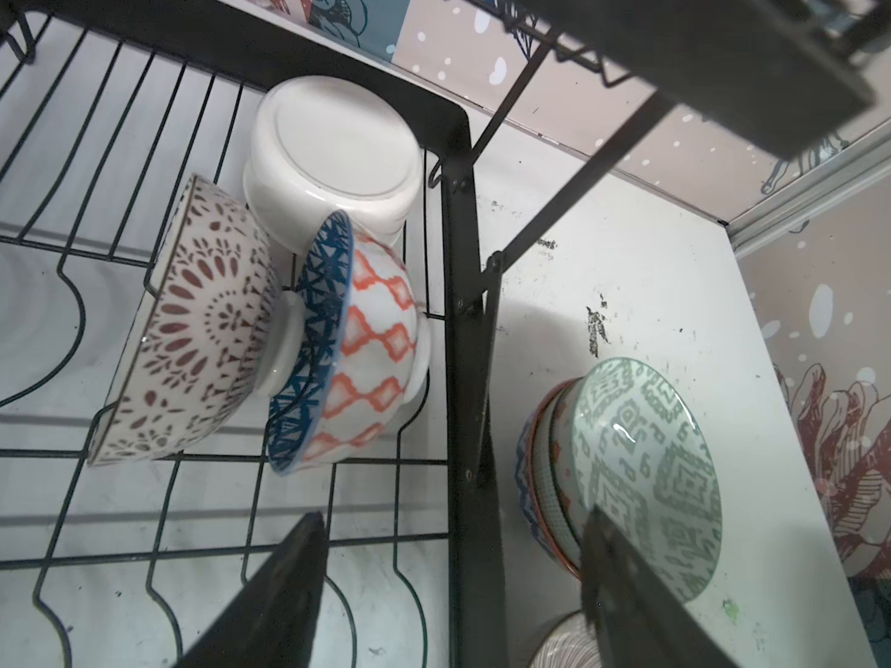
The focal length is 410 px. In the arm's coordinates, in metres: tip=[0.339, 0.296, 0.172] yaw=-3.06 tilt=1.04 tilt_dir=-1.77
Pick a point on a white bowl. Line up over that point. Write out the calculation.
White bowl: at (333, 144)
Where the gripper would land: (326, 539)
Offset right in the image ≈ -0.035 m
Offset up in the image ≈ 0.187 m
Image right, in the arm's axes = (cos(yaw), sin(yaw)) = (cos(-3.06), sin(-3.06)) = (-0.997, -0.082)
Image up, in the arm's axes = (-sin(yaw), cos(yaw)) = (0.082, -0.997)
Move = offset right × image right + offset up × image up = -0.035 × (-0.997, -0.082) + 0.187 × (0.082, -0.997) = (0.050, -0.184) m
New position = tip + move = (0.339, 0.296) + (0.050, -0.184) = (0.389, 0.112) m
Length of the move = √(0.050² + (-0.184)²) = 0.191 m
Already lined up (within 0.02 m)? 0.191 ≥ 0.02, so no
